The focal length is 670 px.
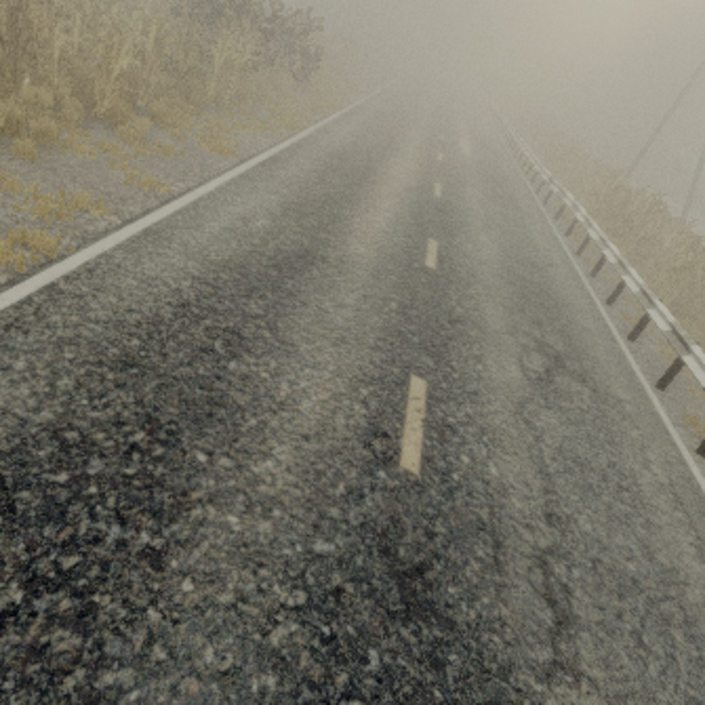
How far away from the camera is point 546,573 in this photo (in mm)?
5257

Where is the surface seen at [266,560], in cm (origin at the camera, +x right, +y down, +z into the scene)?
(-54, 126, 404)

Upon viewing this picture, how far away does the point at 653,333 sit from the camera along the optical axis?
14.7m

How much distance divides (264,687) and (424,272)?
790 cm

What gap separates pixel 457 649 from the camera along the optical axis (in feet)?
13.6

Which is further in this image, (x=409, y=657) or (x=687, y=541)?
(x=687, y=541)

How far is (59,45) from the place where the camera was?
1110 centimetres

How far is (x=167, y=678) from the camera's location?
10.2 feet

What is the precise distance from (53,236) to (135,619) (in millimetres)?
4954

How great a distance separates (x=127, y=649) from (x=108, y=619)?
18 cm

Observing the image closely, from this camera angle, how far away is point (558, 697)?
4.22m

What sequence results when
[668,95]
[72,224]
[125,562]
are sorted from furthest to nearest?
[668,95] > [72,224] > [125,562]

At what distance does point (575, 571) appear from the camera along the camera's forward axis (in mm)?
5467

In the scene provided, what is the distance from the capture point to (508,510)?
5.77m

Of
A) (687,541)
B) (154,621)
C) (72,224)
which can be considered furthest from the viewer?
(72,224)

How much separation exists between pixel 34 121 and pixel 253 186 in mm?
3520

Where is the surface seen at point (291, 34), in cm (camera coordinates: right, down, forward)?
(-232, -1147, 2422)

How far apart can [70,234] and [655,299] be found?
32.1 feet

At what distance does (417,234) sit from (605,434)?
5.46 metres

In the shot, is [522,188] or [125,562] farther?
[522,188]

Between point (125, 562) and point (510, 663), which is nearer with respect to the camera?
point (125, 562)

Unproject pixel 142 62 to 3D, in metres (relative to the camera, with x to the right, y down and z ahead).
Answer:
(-4.42, -6.05, 13.55)
